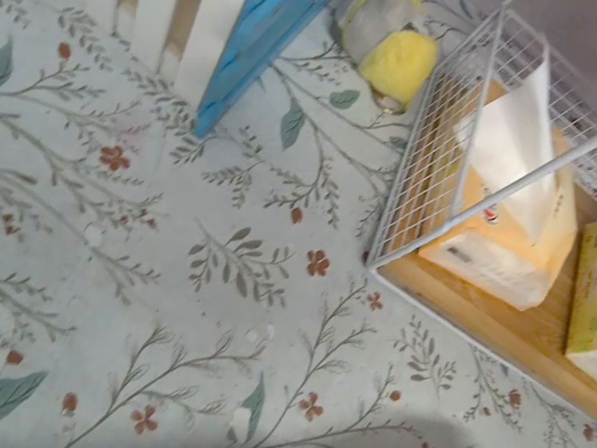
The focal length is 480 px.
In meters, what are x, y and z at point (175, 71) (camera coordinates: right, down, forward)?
(-0.069, -0.082, 0.286)

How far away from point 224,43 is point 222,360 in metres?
0.152

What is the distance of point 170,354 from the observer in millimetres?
246

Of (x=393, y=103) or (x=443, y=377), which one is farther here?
(x=393, y=103)

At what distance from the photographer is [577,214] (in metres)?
0.407

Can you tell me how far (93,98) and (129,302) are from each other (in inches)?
4.24

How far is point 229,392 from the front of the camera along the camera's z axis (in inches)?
9.83

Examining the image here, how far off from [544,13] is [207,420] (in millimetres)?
500

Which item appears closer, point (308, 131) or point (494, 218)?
point (494, 218)

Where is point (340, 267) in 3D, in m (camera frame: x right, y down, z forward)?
(0.027, 0.026, 0.300)

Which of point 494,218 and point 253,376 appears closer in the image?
point 253,376

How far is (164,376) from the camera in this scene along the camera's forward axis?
241 millimetres

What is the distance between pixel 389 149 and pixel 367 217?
61mm

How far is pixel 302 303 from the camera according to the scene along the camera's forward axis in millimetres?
282

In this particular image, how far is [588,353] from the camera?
0.320 metres

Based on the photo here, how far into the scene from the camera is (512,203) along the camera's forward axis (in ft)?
0.951

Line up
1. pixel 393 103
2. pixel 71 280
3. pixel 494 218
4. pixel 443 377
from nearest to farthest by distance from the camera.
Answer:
pixel 71 280 < pixel 494 218 < pixel 443 377 < pixel 393 103

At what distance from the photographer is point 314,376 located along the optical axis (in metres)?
0.269

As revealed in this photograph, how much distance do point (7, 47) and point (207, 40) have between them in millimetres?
104

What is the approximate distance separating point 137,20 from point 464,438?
0.303 m

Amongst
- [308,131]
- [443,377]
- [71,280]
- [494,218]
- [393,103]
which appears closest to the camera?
[71,280]

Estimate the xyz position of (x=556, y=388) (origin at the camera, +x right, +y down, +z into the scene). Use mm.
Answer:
(188, 112, 323)

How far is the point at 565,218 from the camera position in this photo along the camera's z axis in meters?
0.290
